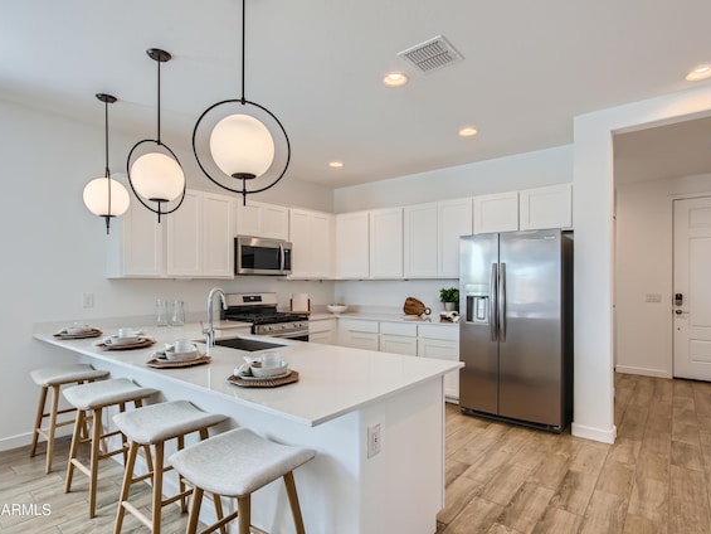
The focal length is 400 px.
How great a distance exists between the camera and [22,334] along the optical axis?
10.6 ft

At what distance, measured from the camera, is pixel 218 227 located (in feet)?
13.6

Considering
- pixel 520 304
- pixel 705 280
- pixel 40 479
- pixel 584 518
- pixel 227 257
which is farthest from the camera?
pixel 705 280

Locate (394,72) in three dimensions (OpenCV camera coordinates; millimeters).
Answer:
(259, -1276, 2615)

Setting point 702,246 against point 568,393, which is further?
point 702,246

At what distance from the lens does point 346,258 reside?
5372 millimetres

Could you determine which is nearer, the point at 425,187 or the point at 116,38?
the point at 116,38

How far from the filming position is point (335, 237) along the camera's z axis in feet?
18.1

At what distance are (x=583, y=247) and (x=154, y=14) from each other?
11.0 ft

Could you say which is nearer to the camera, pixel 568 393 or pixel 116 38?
pixel 116 38

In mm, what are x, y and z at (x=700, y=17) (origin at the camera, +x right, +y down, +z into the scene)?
(1761, -1275, 1996)

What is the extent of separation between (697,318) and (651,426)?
256 cm

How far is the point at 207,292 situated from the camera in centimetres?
444

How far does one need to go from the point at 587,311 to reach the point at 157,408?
126 inches

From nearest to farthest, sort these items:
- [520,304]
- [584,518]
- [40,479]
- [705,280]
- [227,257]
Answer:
[584,518] → [40,479] → [520,304] → [227,257] → [705,280]

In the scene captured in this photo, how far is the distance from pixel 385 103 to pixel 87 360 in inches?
126

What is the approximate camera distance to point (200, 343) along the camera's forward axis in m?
2.87

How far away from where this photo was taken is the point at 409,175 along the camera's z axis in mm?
5245

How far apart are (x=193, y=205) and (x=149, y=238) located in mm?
541

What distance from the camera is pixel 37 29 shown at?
221 cm

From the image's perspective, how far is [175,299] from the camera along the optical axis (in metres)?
4.13

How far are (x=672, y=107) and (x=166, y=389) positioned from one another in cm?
403

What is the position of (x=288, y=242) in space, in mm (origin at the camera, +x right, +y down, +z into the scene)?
(-798, -296, 4834)
